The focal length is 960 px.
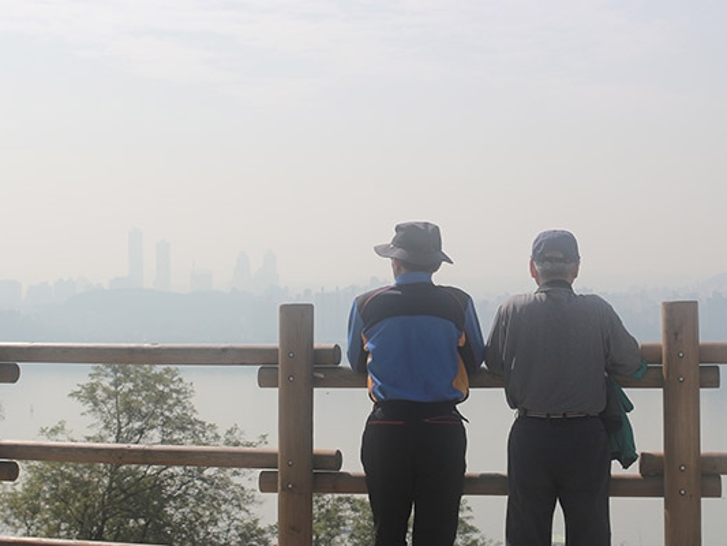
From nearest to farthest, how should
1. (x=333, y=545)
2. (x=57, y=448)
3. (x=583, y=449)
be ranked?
(x=583, y=449)
(x=57, y=448)
(x=333, y=545)

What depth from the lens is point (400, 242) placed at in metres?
4.36

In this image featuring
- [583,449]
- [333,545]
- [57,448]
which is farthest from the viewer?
[333,545]

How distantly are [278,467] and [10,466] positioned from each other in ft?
5.52

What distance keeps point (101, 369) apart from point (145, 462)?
17384 mm

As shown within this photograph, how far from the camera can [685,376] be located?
470cm

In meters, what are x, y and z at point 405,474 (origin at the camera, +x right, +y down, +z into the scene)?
(0.18, 0.88, 4.20)

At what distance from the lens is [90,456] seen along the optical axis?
5406 mm

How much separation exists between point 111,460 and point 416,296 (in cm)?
216

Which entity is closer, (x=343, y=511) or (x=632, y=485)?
(x=632, y=485)

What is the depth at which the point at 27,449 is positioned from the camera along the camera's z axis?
5.47 metres

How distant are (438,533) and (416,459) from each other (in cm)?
36

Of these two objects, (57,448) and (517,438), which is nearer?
(517,438)

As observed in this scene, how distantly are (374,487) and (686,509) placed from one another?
1.63m

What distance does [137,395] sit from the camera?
21.9m

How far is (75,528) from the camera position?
20.5 metres

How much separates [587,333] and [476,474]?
1.03 metres

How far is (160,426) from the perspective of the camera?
22039 millimetres

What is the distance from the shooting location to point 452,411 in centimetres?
426

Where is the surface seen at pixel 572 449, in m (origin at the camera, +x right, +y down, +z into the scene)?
(0.91, 0.77, 4.18)

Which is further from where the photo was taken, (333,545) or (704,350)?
(333,545)

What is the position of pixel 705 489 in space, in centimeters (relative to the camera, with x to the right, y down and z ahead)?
(171, 108, 481)

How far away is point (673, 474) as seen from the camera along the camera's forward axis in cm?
475
